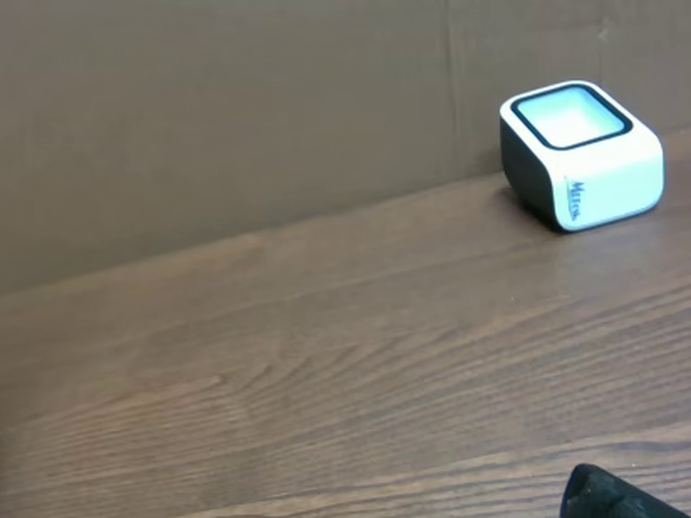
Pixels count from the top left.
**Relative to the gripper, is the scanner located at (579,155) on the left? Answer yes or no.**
no

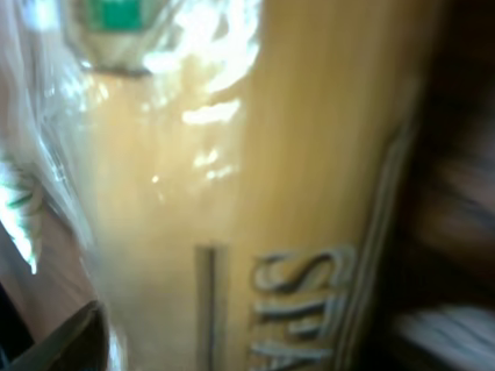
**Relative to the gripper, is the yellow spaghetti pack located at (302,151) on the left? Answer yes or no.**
no

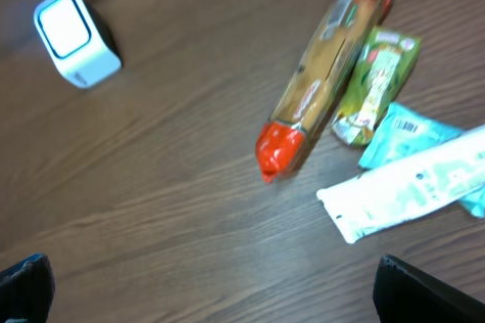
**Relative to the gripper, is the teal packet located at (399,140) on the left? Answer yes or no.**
no

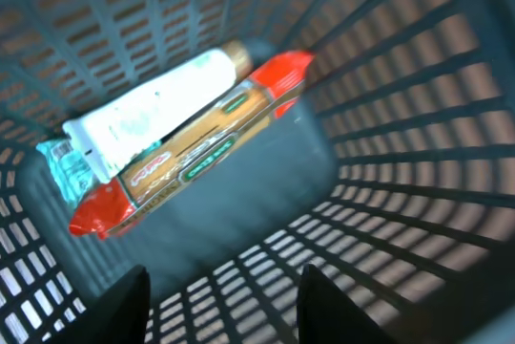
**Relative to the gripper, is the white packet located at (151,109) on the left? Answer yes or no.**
yes

